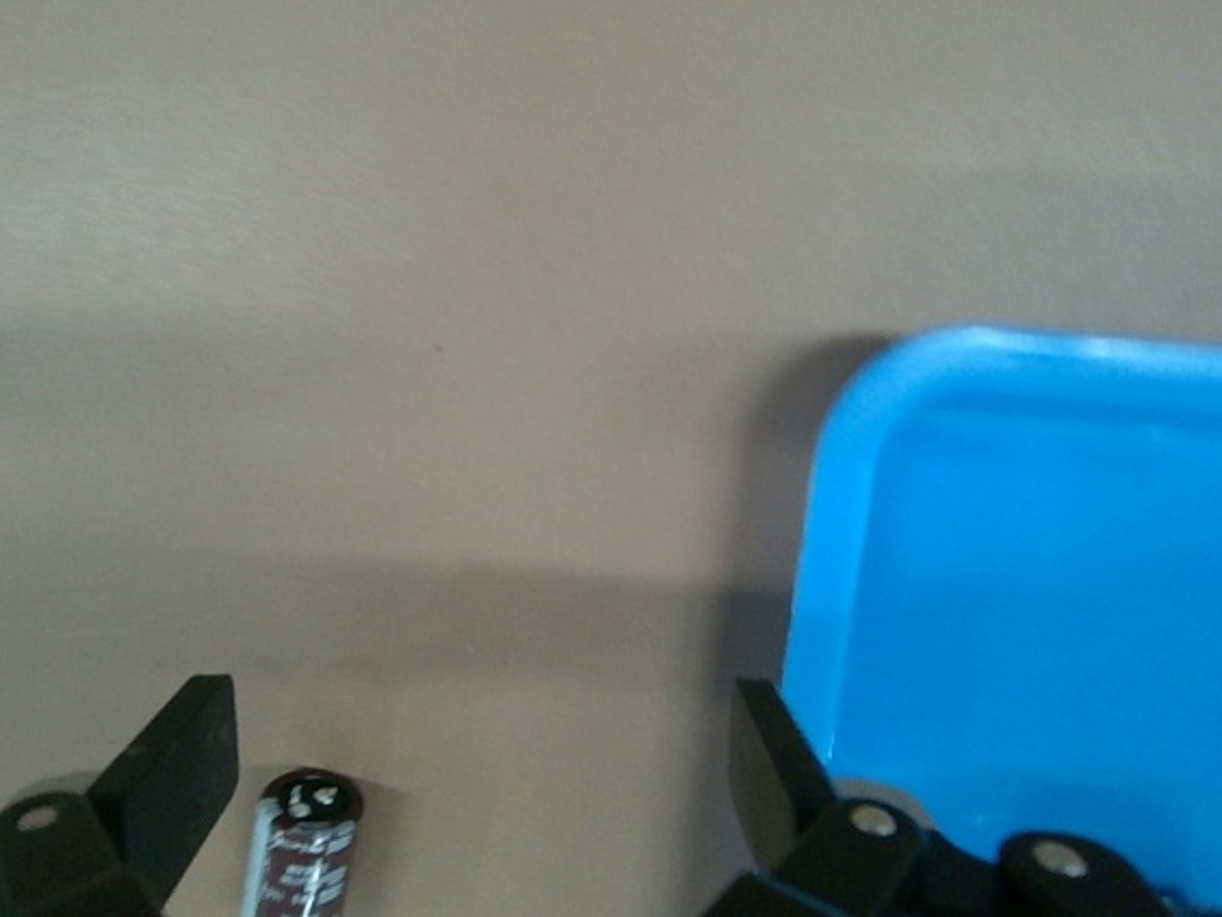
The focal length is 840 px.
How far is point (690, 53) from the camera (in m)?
0.224
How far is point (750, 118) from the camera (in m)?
0.225
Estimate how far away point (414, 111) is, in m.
0.230
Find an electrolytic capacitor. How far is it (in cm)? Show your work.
Pixel: (308, 848)
Endpoints: (251, 837), (352, 854)
Size in pixels = √((352 − 251)² + (854 − 837)²) = 102 px
Physical size ≈ 2.9 cm
Distance from the camera = focal length × physical size ÷ size in pixels = 840 × 2.9 ÷ 102 = 23.9 cm
